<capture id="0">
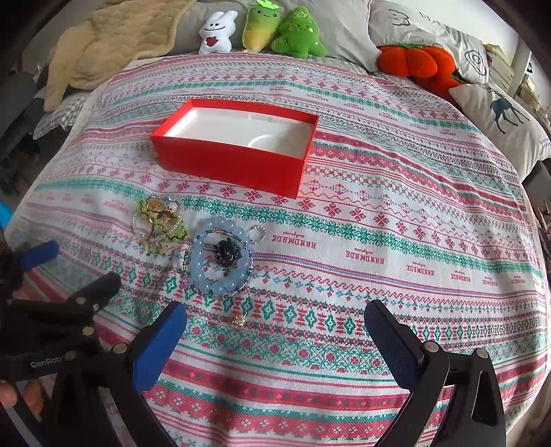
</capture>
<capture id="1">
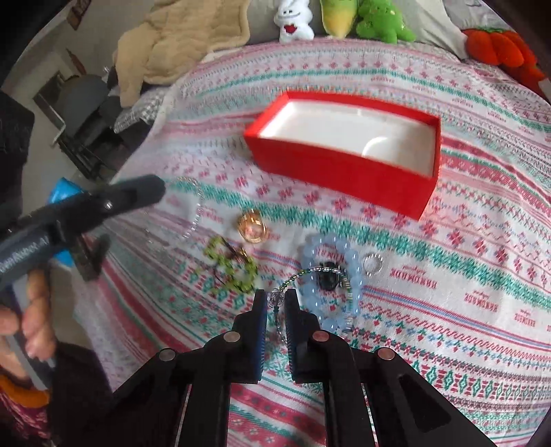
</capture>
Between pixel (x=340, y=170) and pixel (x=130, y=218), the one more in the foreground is pixel (x=340, y=170).
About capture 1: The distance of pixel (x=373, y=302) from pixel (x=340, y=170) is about 10.9 cm.
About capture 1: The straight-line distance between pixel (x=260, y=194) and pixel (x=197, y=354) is 18.1 cm.
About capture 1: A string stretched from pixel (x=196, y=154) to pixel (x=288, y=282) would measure 22.3 cm.
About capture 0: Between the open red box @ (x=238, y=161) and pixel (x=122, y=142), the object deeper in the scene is pixel (x=122, y=142).
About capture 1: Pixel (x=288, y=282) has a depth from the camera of 16.9 cm.
